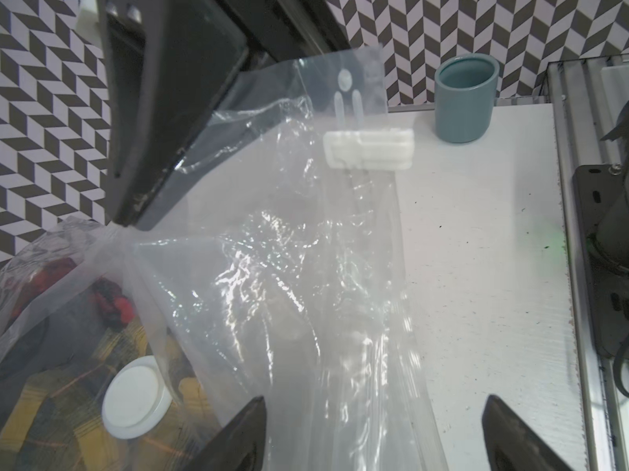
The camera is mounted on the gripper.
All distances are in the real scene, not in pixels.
The distance from point [418, 362] to point [236, 70] is 23 centimeters.
The difference in camera distance, point [565, 221] minus point [135, 170], is 15 centimeters.
From the viewpoint of this photo, point [418, 362] is 22 centimeters away.
Ranking point [236, 70] and point [539, 323] by depth, the farther comes out as point [539, 323].
As the crow flies, point [539, 323] to point [565, 221] is 11 centimeters.
